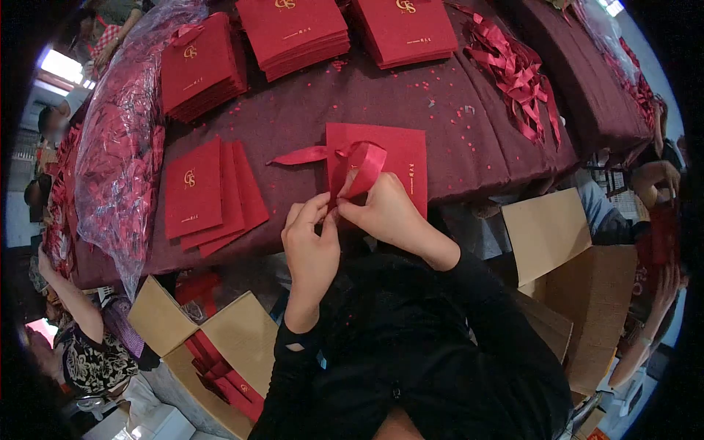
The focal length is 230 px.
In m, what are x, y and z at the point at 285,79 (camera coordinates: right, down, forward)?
(-0.109, -0.233, 0.306)

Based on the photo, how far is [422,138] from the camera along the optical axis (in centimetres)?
29.5

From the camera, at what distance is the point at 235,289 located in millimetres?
1065

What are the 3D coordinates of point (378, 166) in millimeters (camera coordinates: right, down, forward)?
(26, -53, 214)

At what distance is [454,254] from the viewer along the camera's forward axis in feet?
0.829

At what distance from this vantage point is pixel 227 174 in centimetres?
29.3

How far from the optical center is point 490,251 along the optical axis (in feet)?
3.458

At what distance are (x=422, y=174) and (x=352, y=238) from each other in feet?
0.494

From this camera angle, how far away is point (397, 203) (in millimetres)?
230

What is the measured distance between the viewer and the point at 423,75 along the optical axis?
29.7cm

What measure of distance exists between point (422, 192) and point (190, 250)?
37.1 centimetres

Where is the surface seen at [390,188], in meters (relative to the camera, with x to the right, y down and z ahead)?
(0.040, -0.034, 0.230)

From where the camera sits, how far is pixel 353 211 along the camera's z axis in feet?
0.807

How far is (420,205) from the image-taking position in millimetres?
295
